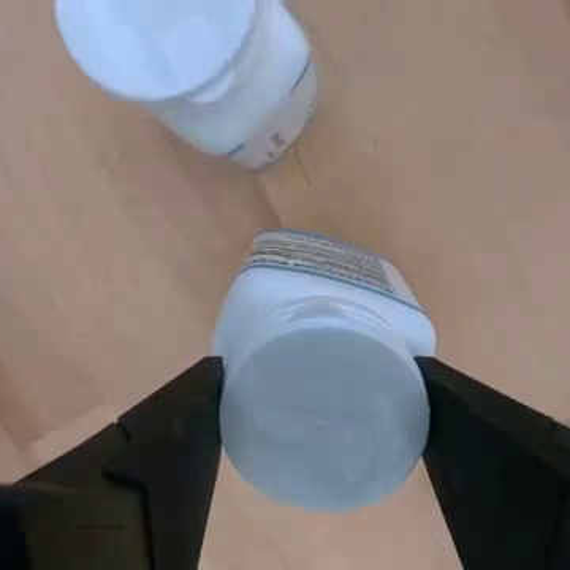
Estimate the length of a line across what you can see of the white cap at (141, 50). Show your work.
Physical size ≈ 3.3 cm
Edge pixels: (68, 50), (238, 50)
Apparent size = 238 − 68 = 170 px
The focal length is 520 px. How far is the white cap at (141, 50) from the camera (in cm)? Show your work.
Depth = focal length × physical size / apparent size = 520 × 3.3 / 170 = 10.1 cm
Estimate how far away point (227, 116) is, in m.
0.107
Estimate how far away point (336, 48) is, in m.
0.169
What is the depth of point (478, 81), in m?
0.164
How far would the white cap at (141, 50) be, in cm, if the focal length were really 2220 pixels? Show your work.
Depth = focal length × physical size / apparent size = 2220 × 3.3 / 170 = 43.1 cm
